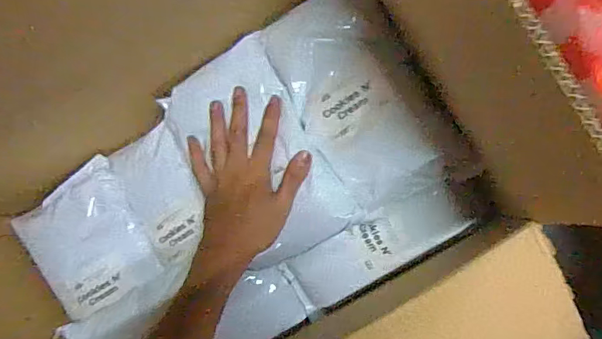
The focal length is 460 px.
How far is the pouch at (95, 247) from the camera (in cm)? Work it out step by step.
Edge pixels: (57, 188), (124, 296)
Actual span ≈ 16.5 cm
Apparent span = √((124 − 57)² + (296 − 188)²) = 127 px
Distance = focal length × actual span ÷ apparent span = 460 × 16.5 ÷ 127 = 59.8 cm
